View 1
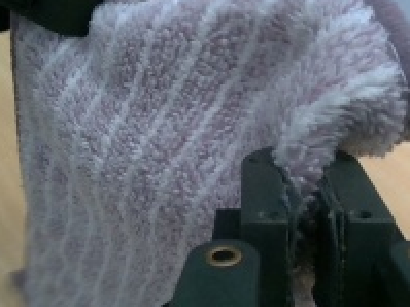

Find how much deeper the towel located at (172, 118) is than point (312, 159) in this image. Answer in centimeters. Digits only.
4.4

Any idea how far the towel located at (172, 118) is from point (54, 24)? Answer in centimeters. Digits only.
4.8

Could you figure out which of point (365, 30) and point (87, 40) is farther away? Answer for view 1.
point (87, 40)

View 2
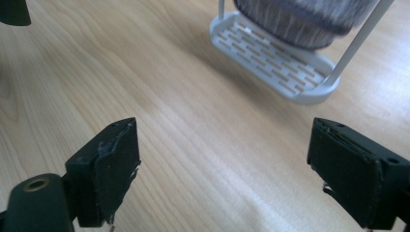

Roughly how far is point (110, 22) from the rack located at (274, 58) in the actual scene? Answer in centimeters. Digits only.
24.2

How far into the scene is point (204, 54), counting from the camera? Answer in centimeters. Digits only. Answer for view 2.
26.3

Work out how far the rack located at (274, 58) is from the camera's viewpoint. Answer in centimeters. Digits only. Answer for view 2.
25.0

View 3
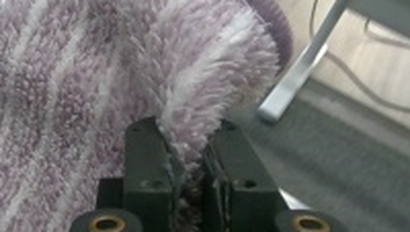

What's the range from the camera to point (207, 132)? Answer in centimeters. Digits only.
9.8

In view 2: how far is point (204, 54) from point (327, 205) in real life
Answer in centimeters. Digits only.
20.2

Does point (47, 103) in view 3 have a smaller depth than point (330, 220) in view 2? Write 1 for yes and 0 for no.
1

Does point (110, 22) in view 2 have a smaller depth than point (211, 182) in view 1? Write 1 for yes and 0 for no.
0

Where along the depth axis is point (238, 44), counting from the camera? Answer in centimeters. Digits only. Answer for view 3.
9.9

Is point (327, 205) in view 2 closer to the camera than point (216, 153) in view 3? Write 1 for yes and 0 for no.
0

